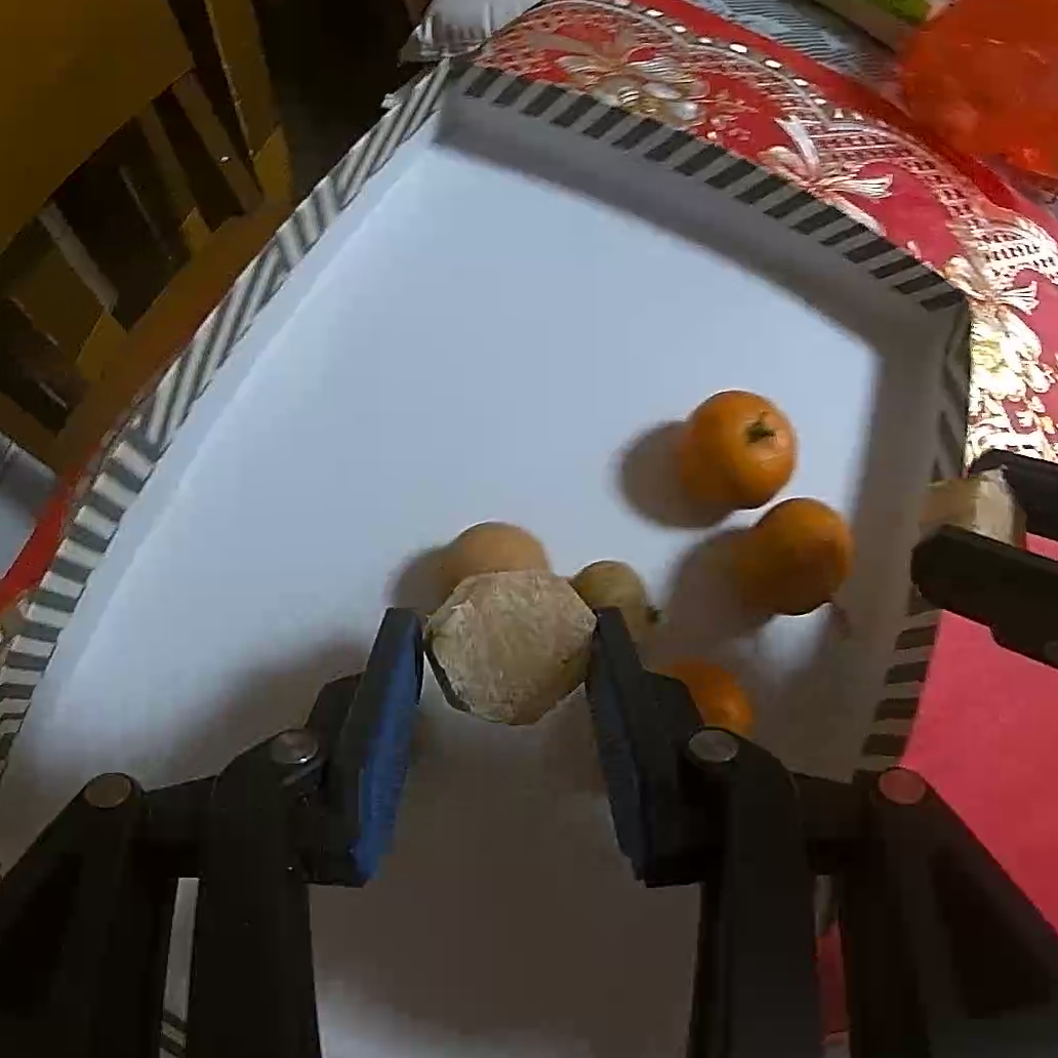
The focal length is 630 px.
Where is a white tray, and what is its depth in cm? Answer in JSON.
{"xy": [557, 270], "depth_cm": 21.3}
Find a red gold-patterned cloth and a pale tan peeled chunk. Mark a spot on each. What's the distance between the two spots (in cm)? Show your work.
Red gold-patterned cloth: pixel (944, 205), depth: about 25.6 cm
Pale tan peeled chunk: pixel (511, 635), depth: about 10.8 cm
Offset across the image: about 28.9 cm
Depth offset = 25.6 - 10.8 = 14.8 cm
Straight-line distance = sqrt(offset across the image^2 + depth offset^2) = sqrt(28.9^2 + 14.8^2) = 32.5 cm
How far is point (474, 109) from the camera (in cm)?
22.0
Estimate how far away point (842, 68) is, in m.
0.30
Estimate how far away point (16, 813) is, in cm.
12.9
